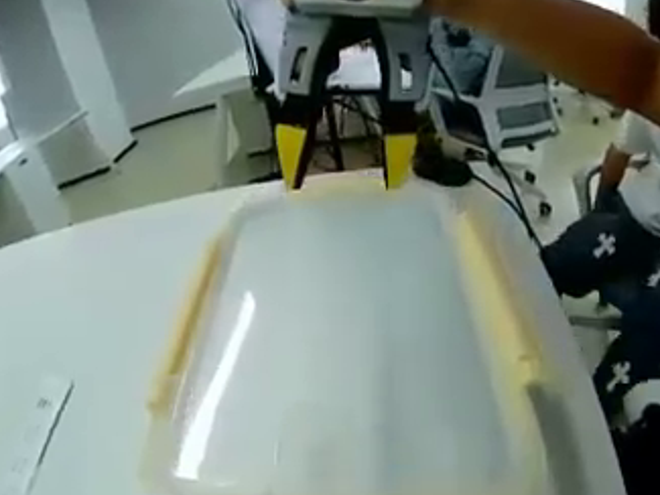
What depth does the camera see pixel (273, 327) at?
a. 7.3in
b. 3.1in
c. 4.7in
a.

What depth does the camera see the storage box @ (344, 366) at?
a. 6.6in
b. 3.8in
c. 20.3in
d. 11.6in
a.

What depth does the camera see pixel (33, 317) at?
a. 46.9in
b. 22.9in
b.

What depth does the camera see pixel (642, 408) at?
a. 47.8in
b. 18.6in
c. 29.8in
b.

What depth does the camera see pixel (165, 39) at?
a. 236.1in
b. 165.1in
b.

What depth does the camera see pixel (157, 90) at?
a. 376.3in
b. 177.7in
b.

